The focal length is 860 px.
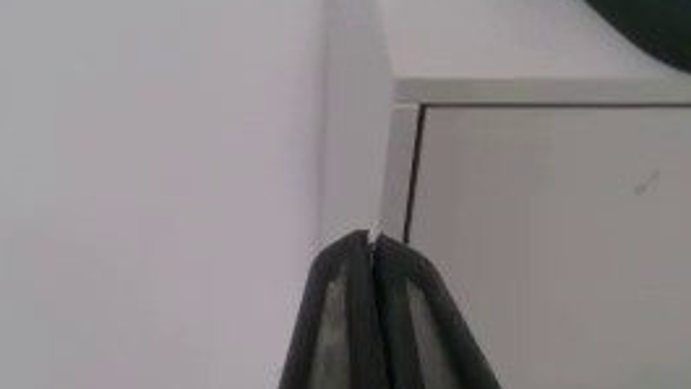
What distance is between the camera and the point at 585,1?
293 mm

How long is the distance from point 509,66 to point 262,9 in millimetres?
278

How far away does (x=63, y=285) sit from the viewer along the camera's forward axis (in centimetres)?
61.1

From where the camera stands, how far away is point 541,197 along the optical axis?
0.908 feet

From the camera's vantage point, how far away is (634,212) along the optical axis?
0.286 metres

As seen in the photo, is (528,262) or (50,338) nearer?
(528,262)

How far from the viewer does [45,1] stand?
1.631 feet

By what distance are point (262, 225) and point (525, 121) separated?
14.01 inches

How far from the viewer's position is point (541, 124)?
26.0cm

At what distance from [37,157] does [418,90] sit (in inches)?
14.79

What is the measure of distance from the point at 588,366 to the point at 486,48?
14.0 cm

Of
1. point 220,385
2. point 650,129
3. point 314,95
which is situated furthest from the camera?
point 220,385

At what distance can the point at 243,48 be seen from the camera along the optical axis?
20.41 inches

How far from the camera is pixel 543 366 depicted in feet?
1.074

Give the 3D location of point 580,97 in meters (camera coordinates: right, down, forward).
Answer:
(0.068, -0.027, 0.257)

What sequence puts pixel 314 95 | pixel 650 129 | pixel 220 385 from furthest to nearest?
pixel 220 385 → pixel 314 95 → pixel 650 129

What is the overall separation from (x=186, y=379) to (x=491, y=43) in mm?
489

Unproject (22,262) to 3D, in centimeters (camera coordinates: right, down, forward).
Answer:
(-23.4, 4.8, 59.6)

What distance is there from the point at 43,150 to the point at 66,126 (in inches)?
0.98

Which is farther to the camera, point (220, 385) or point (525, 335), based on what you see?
point (220, 385)

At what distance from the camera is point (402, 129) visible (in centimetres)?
25.4

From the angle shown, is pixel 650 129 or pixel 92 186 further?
pixel 92 186

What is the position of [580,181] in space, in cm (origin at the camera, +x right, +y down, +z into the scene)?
(7.3, -0.3, 27.5)
